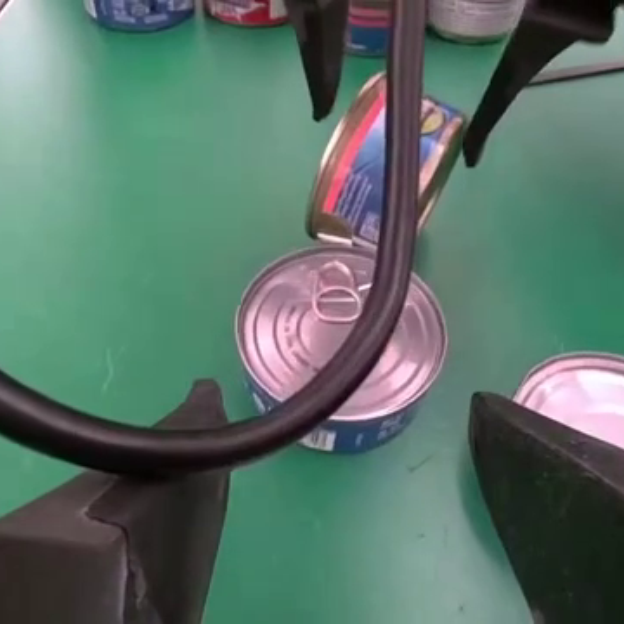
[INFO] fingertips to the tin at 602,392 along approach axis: 9.9 centimeters
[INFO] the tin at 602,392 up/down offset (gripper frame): 4.9 centimeters down
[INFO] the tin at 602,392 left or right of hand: right
